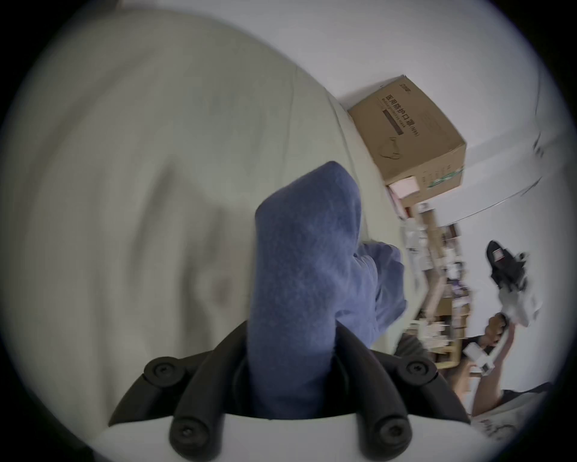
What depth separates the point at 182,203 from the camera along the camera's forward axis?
0.119 m

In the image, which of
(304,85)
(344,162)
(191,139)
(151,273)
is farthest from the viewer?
(304,85)

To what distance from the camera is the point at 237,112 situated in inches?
7.45

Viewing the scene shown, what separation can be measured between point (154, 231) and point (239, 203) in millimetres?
80

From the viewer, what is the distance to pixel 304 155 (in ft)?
0.869

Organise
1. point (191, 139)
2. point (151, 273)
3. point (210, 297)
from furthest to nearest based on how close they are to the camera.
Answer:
1. point (191, 139)
2. point (210, 297)
3. point (151, 273)

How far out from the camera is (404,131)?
643 millimetres

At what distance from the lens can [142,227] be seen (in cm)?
9.3

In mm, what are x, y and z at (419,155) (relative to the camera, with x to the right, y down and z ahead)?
(608, -356, 589)

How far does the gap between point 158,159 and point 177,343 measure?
145mm

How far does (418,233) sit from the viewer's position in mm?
721

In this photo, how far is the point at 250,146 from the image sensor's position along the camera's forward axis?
0.186 meters

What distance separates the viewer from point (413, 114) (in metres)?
0.590

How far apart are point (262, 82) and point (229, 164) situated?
0.869 feet

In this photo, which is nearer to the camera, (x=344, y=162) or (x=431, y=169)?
(x=344, y=162)

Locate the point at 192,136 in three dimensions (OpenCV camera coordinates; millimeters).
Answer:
(-97, -96, 136)

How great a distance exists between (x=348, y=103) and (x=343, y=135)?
2.098 ft

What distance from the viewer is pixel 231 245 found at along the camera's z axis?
0.138 meters

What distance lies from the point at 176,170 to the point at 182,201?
30mm

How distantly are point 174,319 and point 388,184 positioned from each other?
919 millimetres

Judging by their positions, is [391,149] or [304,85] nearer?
[304,85]

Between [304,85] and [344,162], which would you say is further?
[304,85]

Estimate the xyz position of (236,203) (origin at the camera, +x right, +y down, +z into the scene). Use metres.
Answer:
(-0.049, -0.026, 0.153)
